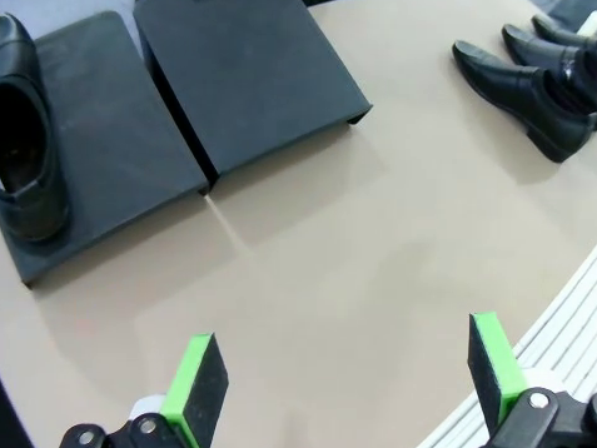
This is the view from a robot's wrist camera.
Relative to the camera, the stand at (248, 68) sits at a depth of 50.2 cm.
The depth at the shoe at (13, 143) is 37.7 cm.
Point (581, 244) sits 57.5 cm from the camera.
